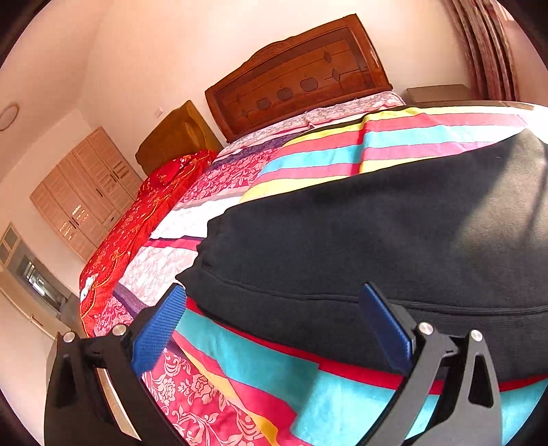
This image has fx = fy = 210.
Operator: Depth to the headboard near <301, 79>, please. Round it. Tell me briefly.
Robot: 1.2 m, roughly.
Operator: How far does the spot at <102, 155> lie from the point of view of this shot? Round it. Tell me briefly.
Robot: Estimated at 2.8 m.
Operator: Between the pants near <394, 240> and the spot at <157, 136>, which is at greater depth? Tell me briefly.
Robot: The spot at <157, 136>, I'd say.
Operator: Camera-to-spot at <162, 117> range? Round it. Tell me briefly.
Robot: About 2.1 m from the camera.
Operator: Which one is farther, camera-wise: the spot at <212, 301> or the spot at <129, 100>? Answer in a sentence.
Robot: The spot at <129, 100> is deeper.
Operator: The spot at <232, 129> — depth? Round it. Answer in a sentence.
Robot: The depth is 1.8 m.
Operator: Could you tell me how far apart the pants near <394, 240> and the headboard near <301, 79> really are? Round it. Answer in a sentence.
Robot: The distance is about 1.5 m.
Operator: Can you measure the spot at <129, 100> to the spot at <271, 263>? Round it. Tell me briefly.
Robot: Straight line: 3.3 m.
